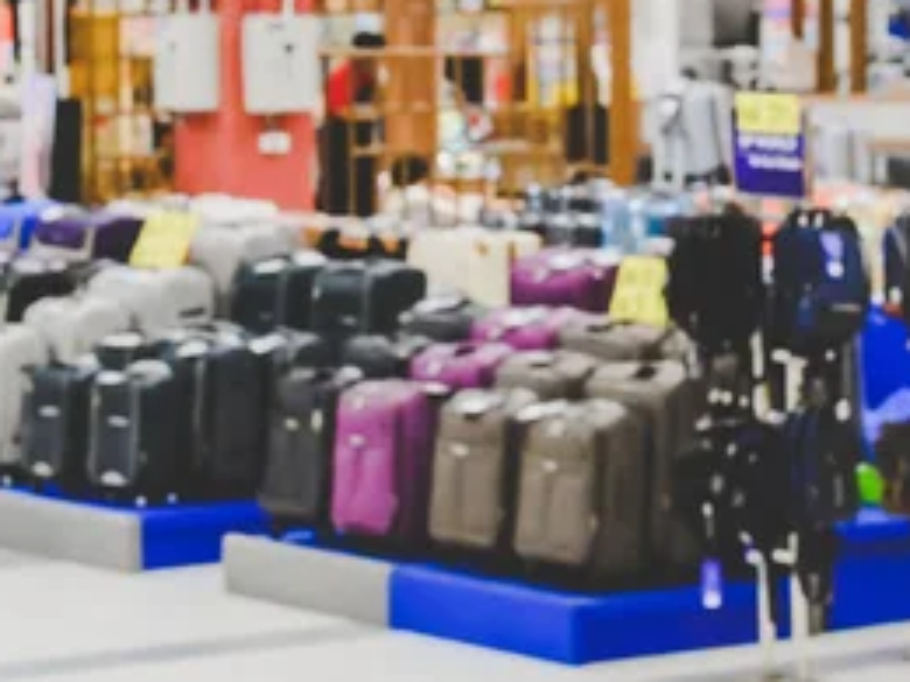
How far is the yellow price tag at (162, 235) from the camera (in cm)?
1235.9
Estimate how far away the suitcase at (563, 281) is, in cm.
1131.2
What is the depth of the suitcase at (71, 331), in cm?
1194.5
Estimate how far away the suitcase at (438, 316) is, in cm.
1084.4
